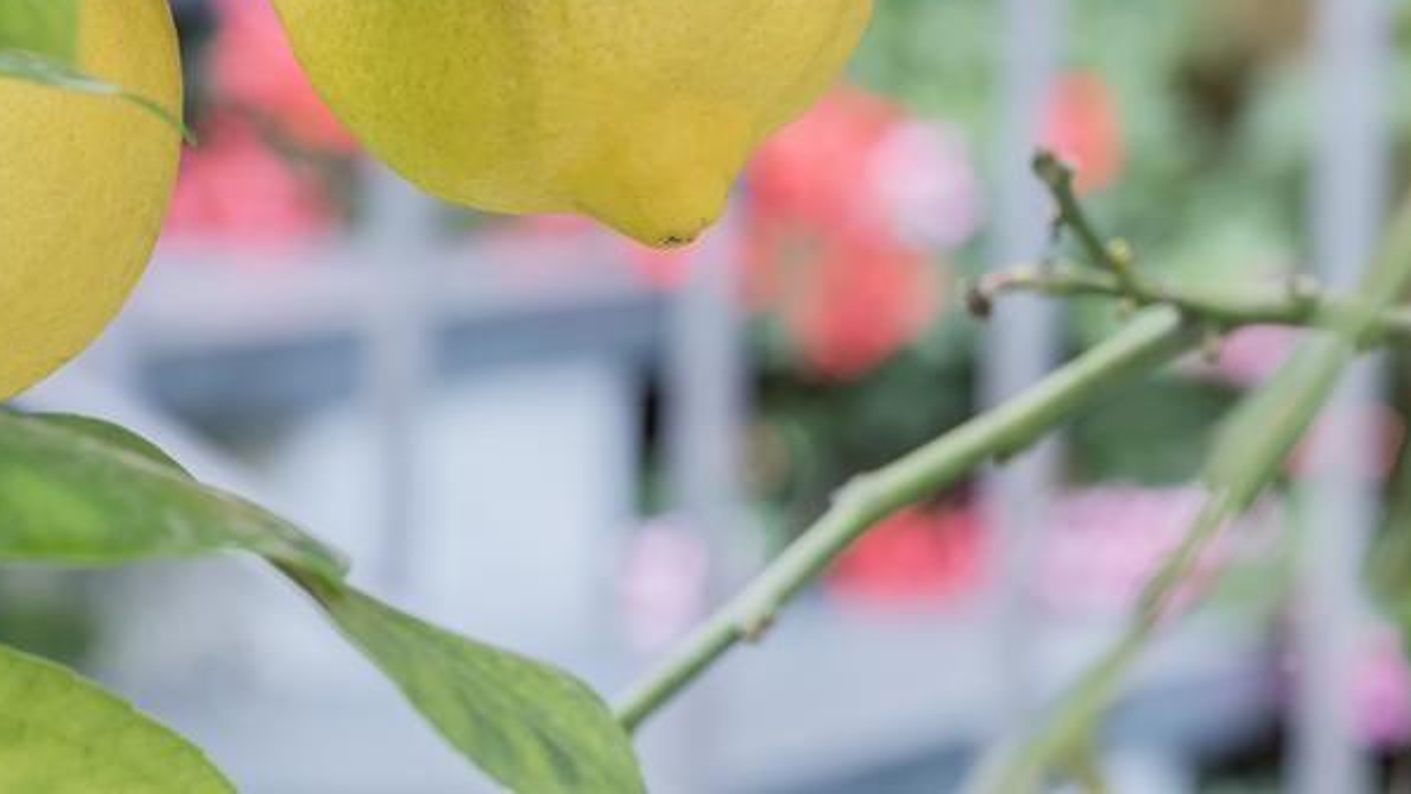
[request] Between point (667, 109) and the thin twig at (908, 490), how far is it?
[reply] approx. 0.070 m
[request] What distance separates point (440, 76) from the camera?
[reply] approx. 0.462 m
[request] Tell me the distance from the camera to the thin twig at (908, 490).
[reply] approx. 0.510 m
